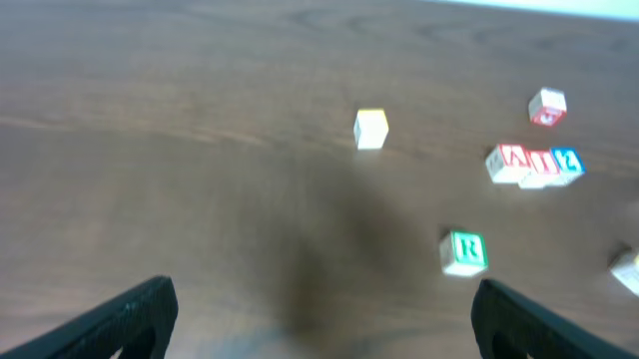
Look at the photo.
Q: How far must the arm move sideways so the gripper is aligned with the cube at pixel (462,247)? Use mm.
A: 125 mm to the right
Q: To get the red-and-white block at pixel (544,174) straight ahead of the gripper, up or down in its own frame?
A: Down
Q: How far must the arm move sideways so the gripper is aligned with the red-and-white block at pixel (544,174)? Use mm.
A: 236 mm to the right
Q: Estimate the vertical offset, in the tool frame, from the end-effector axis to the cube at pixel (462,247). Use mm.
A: 107 mm down
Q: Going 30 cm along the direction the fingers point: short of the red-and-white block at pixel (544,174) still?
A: No
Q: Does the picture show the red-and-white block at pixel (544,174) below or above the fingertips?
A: Above
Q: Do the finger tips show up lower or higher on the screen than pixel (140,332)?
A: Higher
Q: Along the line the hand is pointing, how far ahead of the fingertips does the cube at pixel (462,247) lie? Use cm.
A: About 16.0 cm
